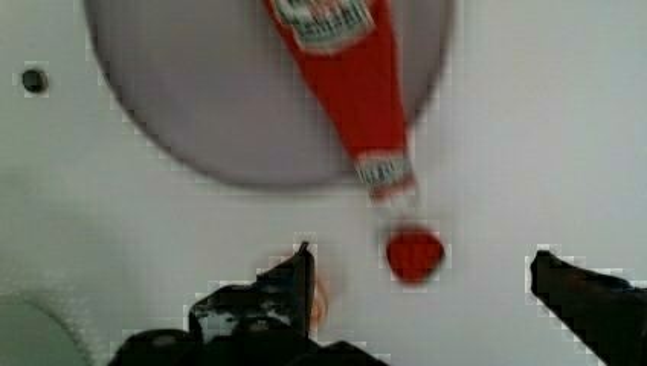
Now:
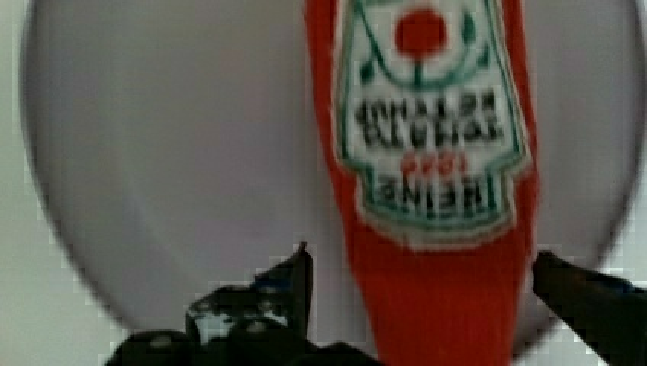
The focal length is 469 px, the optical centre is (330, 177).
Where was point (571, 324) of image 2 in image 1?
on the gripper
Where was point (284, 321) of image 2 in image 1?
on the gripper
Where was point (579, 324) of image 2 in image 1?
on the gripper
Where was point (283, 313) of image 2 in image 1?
on the gripper
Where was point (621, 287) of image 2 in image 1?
on the gripper
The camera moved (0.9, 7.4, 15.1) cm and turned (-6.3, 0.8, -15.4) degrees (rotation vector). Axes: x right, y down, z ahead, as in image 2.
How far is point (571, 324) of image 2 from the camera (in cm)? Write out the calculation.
Match in image 1: it moves with the camera, so can't triangulate
Estimated depth: about 14.9 cm
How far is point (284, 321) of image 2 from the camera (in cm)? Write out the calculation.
Match in image 1: it moves with the camera, so can't triangulate
Estimated depth: about 10.8 cm
